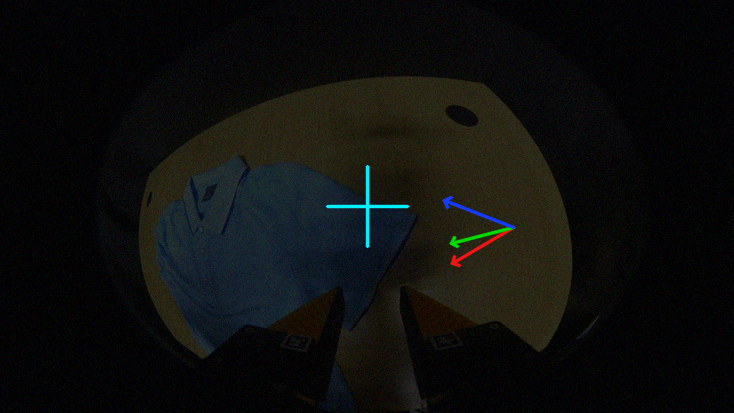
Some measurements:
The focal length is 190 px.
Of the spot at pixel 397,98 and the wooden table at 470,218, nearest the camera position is the wooden table at 470,218.
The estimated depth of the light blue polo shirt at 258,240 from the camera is 0.18 m.
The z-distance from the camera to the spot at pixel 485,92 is 0.23 m.
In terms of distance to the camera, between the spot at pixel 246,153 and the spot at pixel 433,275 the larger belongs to the spot at pixel 246,153.
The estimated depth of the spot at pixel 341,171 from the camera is 0.20 m.
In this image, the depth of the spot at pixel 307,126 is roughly 0.22 m.
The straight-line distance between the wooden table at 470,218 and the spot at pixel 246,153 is 0.31 m.
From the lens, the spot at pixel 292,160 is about 0.21 m away.
